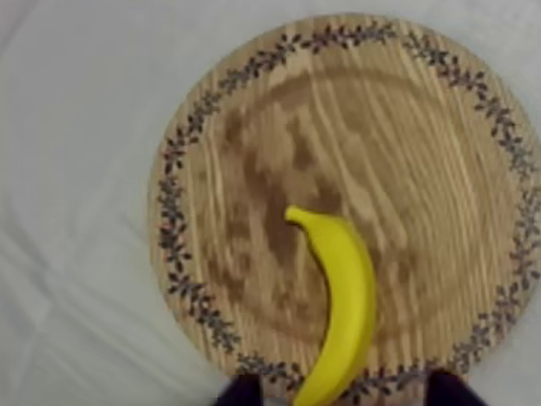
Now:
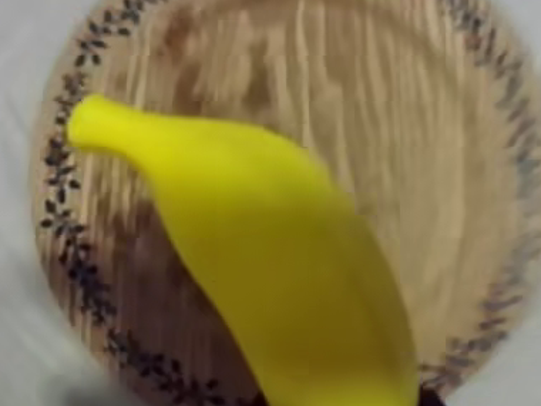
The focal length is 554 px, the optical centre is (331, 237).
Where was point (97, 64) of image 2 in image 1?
[181, 168]
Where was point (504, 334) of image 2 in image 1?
[536, 272]
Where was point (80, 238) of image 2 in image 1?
[201, 293]
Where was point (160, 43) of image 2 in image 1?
[223, 141]
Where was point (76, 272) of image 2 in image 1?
[203, 319]
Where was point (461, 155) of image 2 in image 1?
[461, 154]
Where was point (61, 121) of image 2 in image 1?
[166, 214]
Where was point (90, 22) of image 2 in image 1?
[168, 139]
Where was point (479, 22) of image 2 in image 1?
[442, 53]
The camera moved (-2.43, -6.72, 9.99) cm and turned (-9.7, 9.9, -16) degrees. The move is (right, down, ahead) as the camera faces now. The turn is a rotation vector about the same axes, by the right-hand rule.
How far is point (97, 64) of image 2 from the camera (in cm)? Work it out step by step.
In image 1: (181, 168)
Lens distortion: too large to triangulate
Estimated depth ≈ 30.4 cm
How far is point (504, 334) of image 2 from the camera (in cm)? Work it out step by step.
In image 1: (536, 272)
Lens distortion: too large to triangulate
Estimated depth ≈ 33.0 cm
